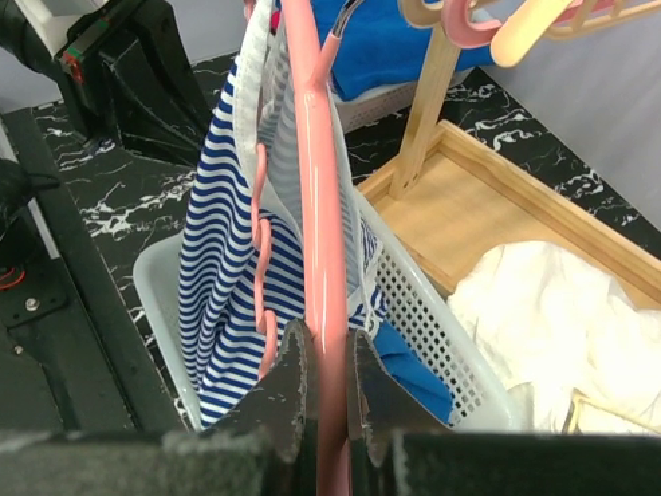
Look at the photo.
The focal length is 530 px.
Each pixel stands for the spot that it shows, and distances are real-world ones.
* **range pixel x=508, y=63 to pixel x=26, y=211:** 572 millimetres
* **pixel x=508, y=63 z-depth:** 308 millimetres
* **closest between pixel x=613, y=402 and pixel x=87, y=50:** pixel x=87, y=50
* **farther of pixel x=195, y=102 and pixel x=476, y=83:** pixel x=476, y=83
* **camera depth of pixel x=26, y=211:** 631 millimetres
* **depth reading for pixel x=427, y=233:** 709 millimetres
